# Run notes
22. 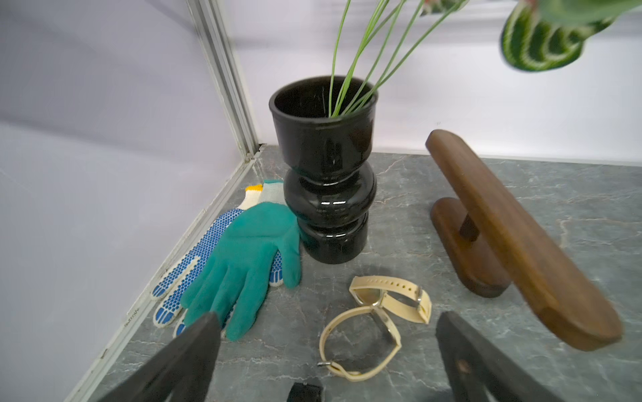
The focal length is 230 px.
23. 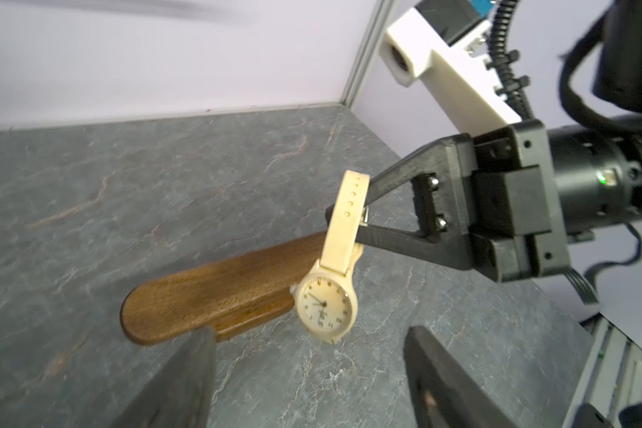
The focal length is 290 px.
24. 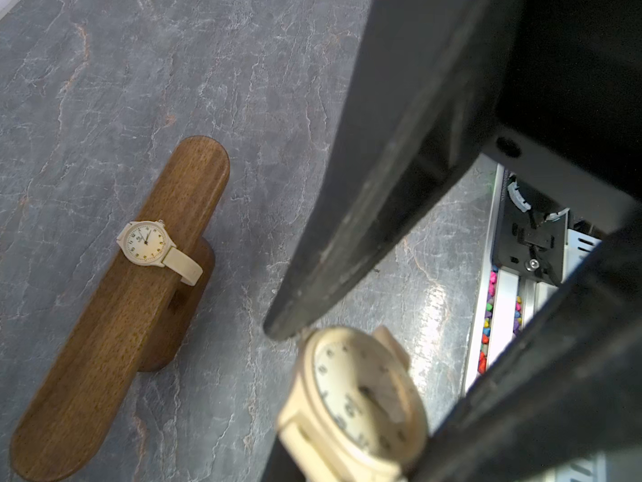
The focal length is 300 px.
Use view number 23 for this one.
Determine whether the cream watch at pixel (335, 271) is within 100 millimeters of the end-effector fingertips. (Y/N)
Y
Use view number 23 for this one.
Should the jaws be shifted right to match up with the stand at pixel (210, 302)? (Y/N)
N
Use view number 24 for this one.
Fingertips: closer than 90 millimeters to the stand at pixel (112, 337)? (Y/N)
N
